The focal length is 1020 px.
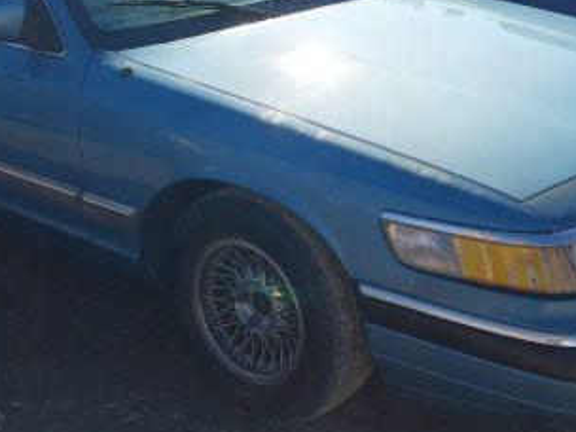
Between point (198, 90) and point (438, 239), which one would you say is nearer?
point (438, 239)

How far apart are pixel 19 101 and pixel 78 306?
859 mm

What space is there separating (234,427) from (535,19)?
5.99 feet

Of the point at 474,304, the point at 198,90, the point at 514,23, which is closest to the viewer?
the point at 474,304

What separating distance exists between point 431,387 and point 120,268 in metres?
1.20

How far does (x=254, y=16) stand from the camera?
11.2ft

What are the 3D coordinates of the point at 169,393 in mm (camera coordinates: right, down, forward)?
(-378, 563, 3274)

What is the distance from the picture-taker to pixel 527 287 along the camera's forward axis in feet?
7.93

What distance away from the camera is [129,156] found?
10.2 ft

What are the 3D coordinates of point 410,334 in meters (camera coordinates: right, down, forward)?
(0.31, 0.30, 2.58)

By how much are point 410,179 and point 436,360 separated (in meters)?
0.46

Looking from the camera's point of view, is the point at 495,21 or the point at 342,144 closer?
the point at 342,144

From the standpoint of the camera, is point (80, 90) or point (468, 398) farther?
point (80, 90)

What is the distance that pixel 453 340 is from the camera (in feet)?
8.23

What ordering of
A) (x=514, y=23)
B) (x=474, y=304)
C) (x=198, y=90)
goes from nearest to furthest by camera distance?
1. (x=474, y=304)
2. (x=198, y=90)
3. (x=514, y=23)

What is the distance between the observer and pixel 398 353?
8.62 feet

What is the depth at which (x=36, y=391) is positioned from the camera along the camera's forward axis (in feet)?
10.8

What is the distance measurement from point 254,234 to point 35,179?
1.03m

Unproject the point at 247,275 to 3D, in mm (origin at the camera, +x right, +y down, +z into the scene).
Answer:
(-119, 173, 2977)

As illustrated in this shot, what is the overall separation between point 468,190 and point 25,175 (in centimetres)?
171

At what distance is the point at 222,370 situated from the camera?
3.16 meters

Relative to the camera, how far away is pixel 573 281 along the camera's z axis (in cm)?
241

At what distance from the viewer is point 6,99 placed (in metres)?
3.45
